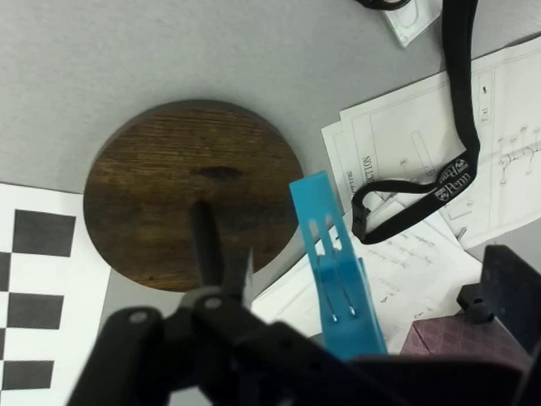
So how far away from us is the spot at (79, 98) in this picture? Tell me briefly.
The spot at (79, 98) sits 282 mm from the camera.
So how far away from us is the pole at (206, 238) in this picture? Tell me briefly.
The pole at (206, 238) sits 290 mm from the camera.
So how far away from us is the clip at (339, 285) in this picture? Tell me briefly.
The clip at (339, 285) sits 199 mm from the camera.
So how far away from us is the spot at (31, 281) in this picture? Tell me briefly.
The spot at (31, 281) sits 345 mm from the camera.
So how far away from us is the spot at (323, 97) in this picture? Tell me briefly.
The spot at (323, 97) sits 322 mm from the camera.
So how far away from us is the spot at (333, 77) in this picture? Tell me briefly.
The spot at (333, 77) sits 315 mm from the camera.
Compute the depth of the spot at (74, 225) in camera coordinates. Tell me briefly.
The distance from the camera to the spot at (74, 225) is 328 mm.
